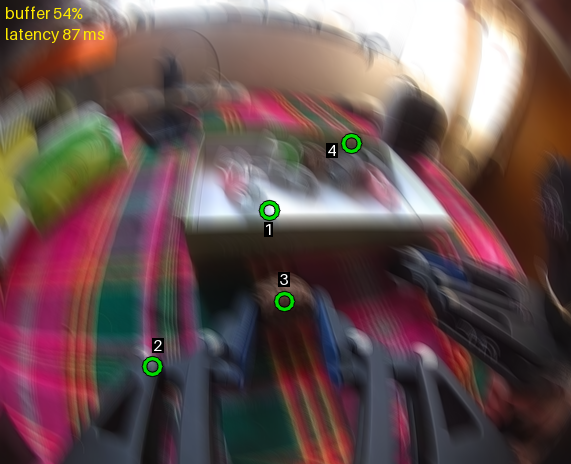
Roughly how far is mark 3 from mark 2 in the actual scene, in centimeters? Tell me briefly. Approximately 6.8 cm.
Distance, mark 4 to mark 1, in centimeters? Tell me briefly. I'd say 15.7 cm.
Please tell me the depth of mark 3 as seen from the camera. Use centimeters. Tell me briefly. Around 10.7 cm.
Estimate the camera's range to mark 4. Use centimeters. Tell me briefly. Roughly 25.1 cm from the viewpoint.
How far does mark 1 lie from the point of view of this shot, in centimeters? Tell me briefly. Roughly 18.1 cm.
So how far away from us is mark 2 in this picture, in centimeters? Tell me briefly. Looks like 5.8 cm.
